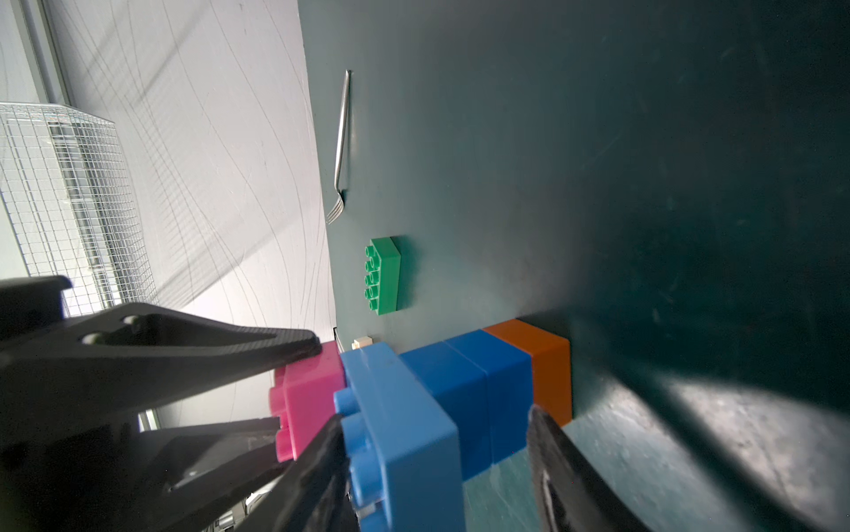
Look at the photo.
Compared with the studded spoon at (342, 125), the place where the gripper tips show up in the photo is lower.
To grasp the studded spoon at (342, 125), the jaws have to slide left.
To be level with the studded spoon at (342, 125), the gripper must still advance 35.5 cm.
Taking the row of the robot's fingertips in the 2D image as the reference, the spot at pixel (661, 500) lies below it.
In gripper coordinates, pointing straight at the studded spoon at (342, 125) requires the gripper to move up.
